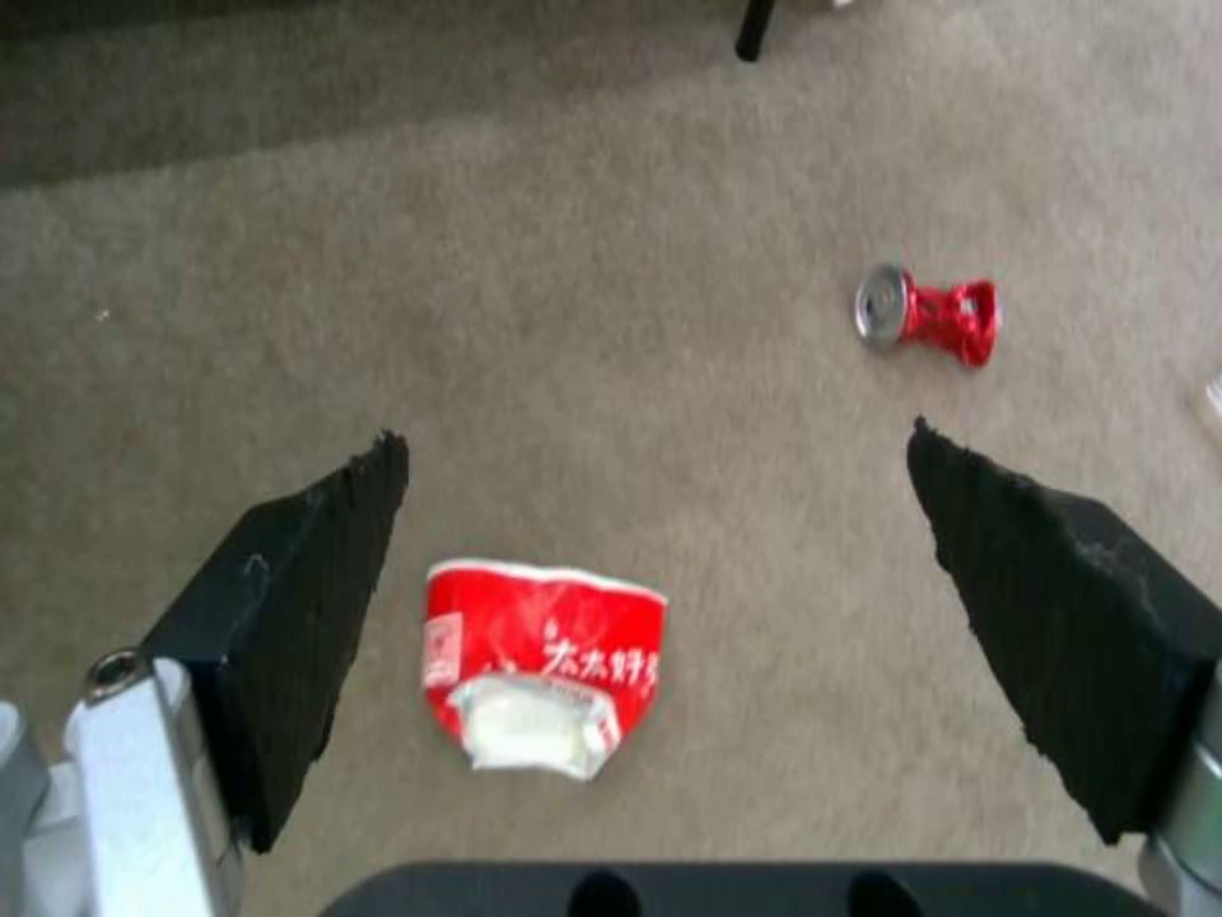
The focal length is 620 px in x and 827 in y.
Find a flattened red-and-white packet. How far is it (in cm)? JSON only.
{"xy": [541, 682], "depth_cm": 37.3}
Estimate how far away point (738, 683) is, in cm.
42.4
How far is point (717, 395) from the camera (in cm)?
49.4
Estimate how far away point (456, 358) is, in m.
0.470
